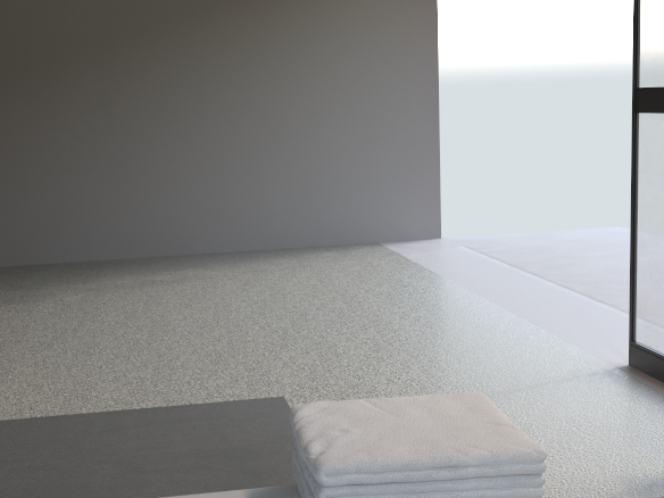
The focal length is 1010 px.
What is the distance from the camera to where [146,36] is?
276 inches

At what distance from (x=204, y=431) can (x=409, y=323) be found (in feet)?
5.69

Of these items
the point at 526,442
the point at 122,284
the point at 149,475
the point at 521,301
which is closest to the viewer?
the point at 526,442

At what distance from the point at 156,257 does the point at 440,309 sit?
2.73m

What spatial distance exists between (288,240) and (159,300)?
1.94 metres

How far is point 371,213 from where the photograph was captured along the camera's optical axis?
24.7 ft

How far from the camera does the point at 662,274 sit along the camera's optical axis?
31.9 feet

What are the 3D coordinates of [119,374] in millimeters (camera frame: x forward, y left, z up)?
(4122, 878, -520)

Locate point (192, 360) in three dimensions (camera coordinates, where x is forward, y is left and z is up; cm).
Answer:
(431, 60, -48)

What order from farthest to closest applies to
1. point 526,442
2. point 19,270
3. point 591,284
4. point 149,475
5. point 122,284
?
point 19,270, point 122,284, point 591,284, point 149,475, point 526,442

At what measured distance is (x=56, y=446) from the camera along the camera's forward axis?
3271 millimetres

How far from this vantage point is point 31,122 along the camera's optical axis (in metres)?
6.92

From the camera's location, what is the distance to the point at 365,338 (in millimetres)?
4632

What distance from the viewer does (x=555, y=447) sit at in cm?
317

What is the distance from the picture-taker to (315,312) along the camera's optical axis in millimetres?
5219

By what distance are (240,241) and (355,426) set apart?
5.94 m

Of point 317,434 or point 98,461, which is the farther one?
point 98,461

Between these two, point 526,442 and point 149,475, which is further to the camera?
point 149,475

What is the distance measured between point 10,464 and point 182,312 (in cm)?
224

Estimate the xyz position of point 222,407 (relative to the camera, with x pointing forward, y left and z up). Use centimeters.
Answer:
(365, 40, -58)

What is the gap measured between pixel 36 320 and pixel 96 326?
1.36 feet

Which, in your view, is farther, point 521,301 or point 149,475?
point 521,301

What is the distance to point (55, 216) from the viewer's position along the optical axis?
23.1 feet
